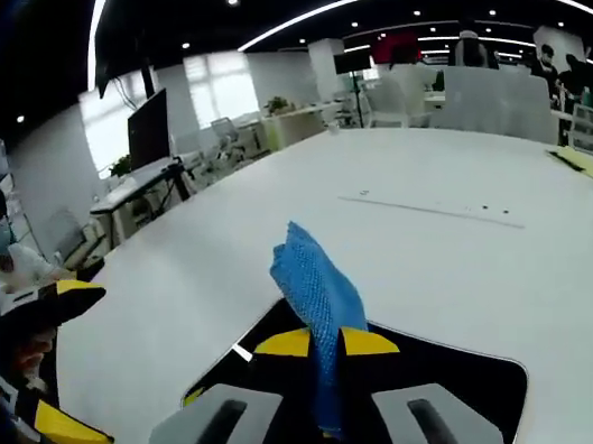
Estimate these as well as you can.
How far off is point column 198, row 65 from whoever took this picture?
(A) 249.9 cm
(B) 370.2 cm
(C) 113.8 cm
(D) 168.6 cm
(B) 370.2 cm
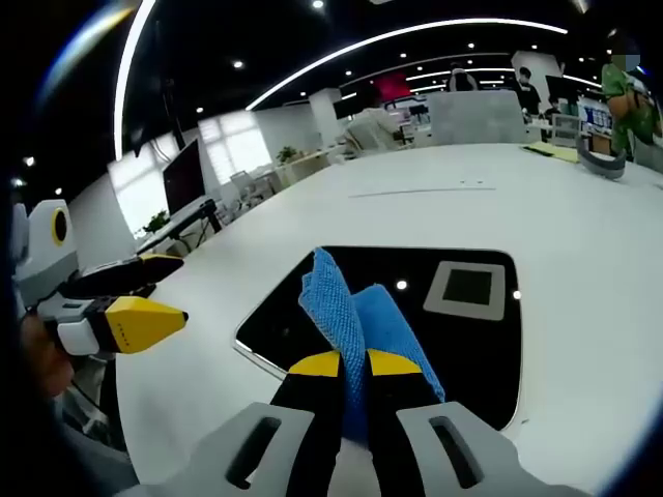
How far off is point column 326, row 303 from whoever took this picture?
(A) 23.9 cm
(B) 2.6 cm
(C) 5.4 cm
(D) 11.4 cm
(D) 11.4 cm
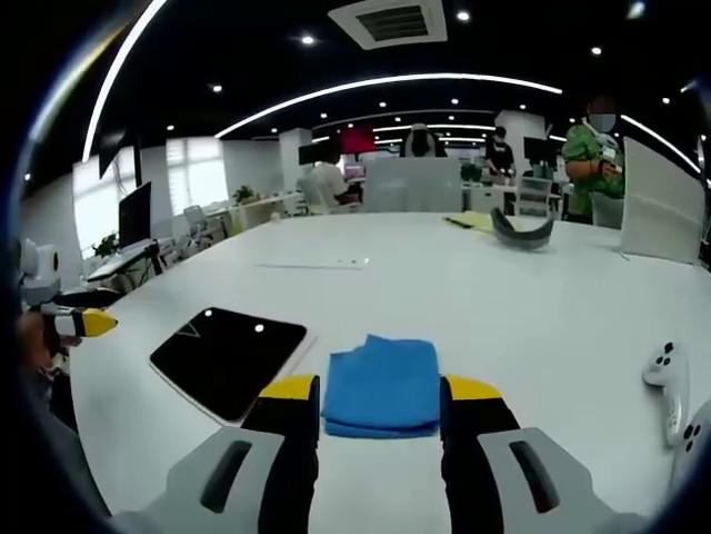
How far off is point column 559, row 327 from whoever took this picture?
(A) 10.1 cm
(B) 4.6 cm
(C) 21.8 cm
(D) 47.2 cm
(C) 21.8 cm
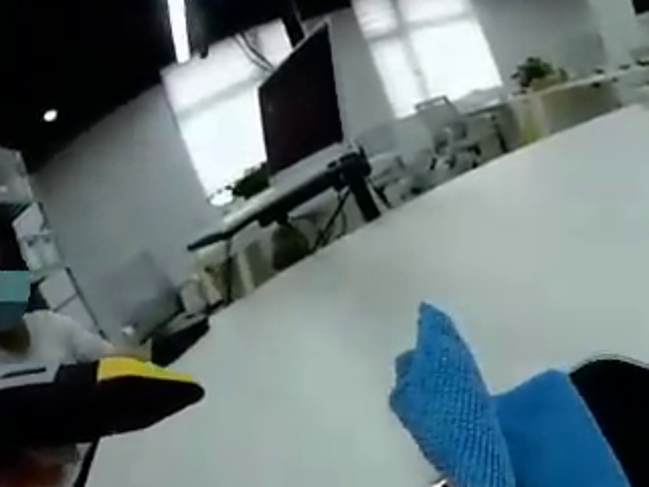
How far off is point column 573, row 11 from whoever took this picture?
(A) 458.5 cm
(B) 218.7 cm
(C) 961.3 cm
(A) 458.5 cm
